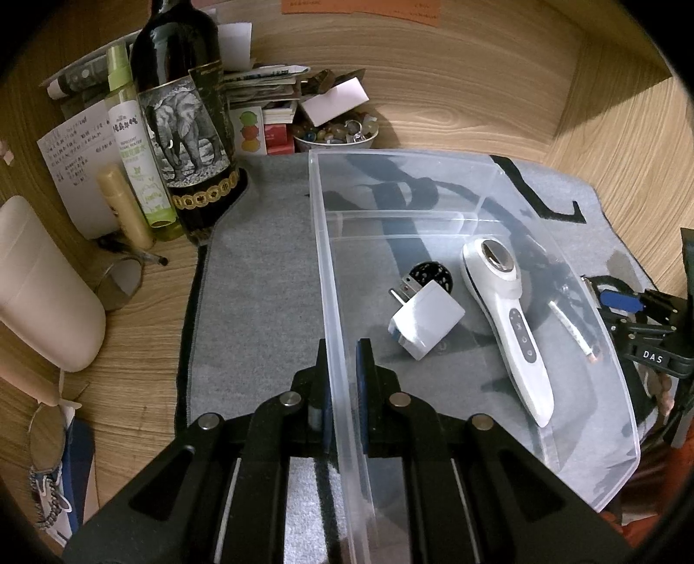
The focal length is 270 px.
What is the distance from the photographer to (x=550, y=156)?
1.318 ft

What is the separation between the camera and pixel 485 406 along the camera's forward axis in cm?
14.6

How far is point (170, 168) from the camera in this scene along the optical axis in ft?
0.509

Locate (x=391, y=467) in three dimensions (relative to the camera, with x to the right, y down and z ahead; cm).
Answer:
(2.5, 10.6, 12.4)

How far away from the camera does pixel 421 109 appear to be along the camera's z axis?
33.5 cm

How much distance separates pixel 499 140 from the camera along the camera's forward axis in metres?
0.388

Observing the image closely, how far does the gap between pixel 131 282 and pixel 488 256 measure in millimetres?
321

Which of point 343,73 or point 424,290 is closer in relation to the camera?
point 424,290

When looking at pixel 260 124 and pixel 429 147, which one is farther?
pixel 429 147

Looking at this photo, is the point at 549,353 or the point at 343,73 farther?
the point at 343,73

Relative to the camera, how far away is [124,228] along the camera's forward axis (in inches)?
7.83

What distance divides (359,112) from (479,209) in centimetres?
23.1

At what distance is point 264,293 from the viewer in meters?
0.191

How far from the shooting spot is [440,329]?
143 millimetres

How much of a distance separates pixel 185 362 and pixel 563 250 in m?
0.404

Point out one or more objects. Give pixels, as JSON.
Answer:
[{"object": "clear glossy plastic bin", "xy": [456, 183]}]

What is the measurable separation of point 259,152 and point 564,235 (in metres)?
0.389

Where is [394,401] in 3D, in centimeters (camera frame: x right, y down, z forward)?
(1.4, 3.7, 7.6)
